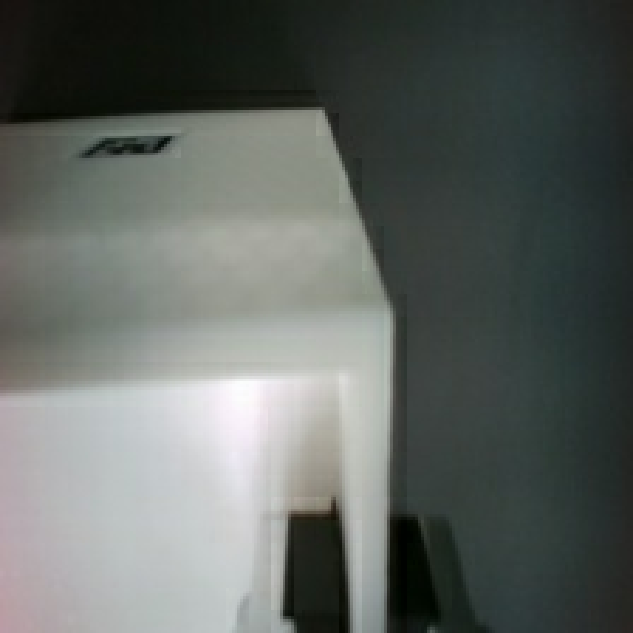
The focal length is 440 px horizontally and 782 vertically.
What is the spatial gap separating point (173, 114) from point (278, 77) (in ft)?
0.13

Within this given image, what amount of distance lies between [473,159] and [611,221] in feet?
0.20

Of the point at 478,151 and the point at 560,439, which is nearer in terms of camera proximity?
the point at 478,151

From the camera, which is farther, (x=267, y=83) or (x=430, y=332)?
(x=430, y=332)

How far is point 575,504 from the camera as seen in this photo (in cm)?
20.7

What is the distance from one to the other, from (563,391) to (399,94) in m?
0.10

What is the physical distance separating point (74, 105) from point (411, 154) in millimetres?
123

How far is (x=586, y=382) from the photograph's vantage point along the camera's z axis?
0.20 m

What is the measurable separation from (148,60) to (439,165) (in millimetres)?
110

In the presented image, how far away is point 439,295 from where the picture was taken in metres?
0.18

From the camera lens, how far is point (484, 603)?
214mm

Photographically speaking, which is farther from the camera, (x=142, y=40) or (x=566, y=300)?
(x=566, y=300)

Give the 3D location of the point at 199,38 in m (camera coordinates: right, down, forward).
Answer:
(-0.043, -0.055, 0.159)

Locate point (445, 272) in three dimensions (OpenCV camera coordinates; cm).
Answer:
(5.0, -0.9, 18.2)

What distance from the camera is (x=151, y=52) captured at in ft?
0.52

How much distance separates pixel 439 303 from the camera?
18.4 centimetres

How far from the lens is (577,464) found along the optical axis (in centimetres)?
20.4

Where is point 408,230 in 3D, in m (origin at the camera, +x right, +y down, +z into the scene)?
(0.035, -0.018, 0.177)

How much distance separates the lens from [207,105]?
6.43 inches

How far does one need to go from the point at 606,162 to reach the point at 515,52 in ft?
0.15

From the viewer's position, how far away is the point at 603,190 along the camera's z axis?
0.591 feet
